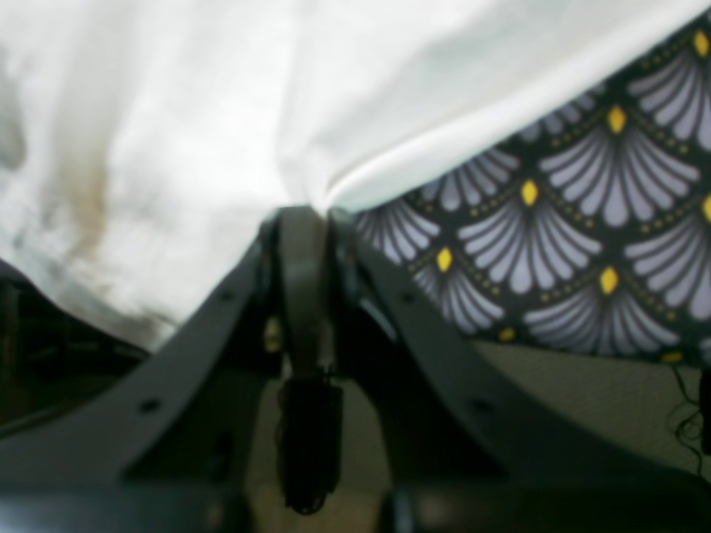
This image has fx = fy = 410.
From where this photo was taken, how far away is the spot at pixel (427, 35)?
Estimated at 0.104 m.
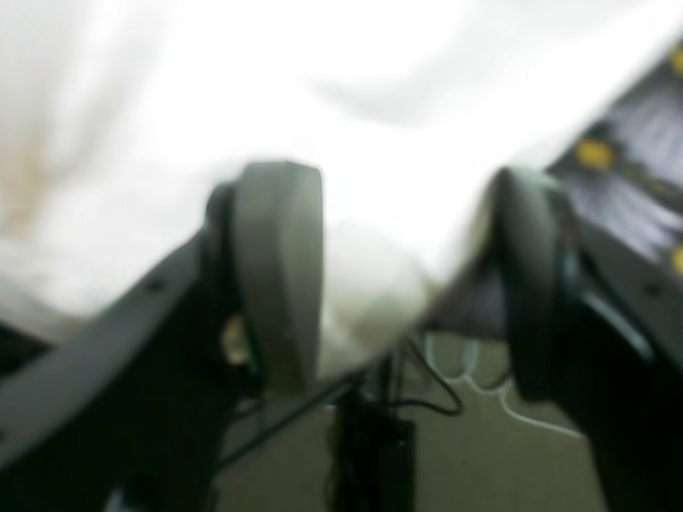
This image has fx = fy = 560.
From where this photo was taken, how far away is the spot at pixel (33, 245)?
Estimated at 0.141 m.
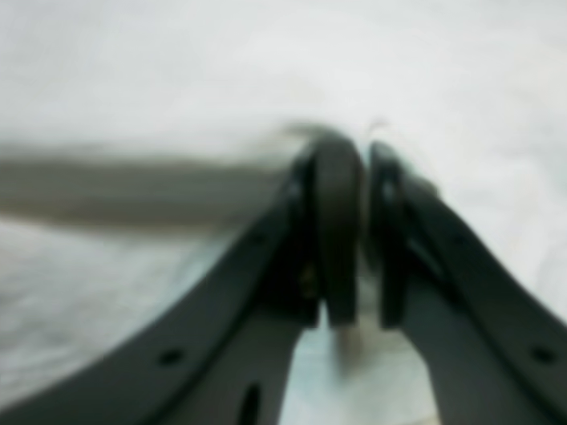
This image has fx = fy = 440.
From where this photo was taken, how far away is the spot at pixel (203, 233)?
Estimated at 0.159 m.
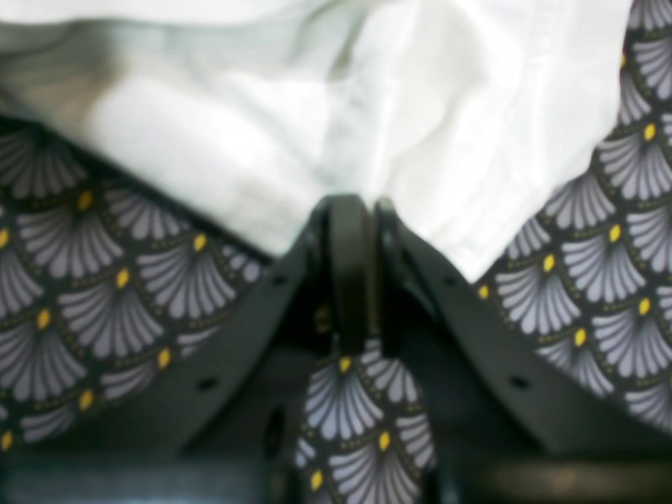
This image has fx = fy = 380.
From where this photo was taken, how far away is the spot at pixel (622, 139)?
Estimated at 0.135 m.
